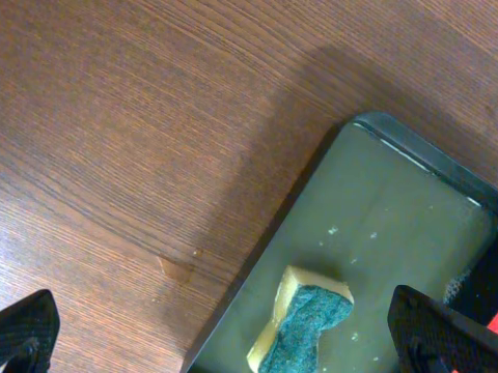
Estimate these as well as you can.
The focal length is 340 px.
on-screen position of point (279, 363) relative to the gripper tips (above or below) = below
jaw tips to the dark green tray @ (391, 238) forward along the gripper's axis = 6.4 inches
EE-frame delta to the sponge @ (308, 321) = right 2.5 inches, then down 5.3 inches, then forward 4.6 inches
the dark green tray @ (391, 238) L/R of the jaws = right
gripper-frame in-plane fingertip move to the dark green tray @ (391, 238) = right 5.5 inches, then down 3.6 inches
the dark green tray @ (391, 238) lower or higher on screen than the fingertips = higher
